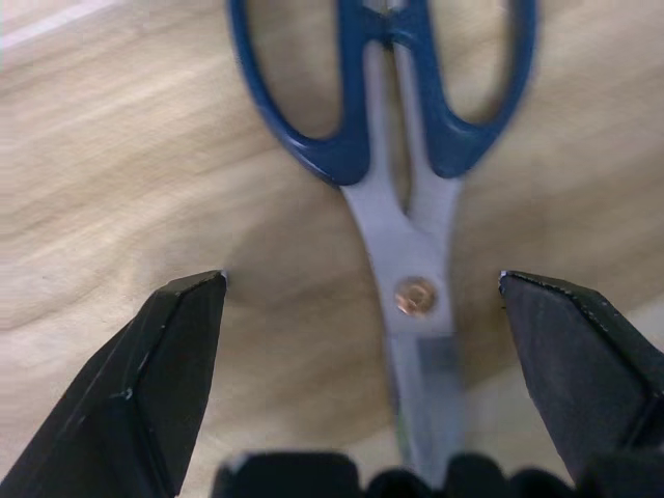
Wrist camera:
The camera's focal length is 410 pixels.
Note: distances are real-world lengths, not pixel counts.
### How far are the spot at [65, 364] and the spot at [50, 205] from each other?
The 3D distance between the spot at [65, 364] and the spot at [50, 205] comes to 42 mm.

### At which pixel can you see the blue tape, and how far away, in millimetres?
I can't spot any blue tape.

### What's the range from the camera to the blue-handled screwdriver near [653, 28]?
I can't see the blue-handled screwdriver here.

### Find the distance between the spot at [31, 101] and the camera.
The camera sees the spot at [31, 101] at a depth of 106 mm.

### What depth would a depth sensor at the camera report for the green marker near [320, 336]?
I don't see any green marker in this image.

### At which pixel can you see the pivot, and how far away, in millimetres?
[413, 300], 99 mm

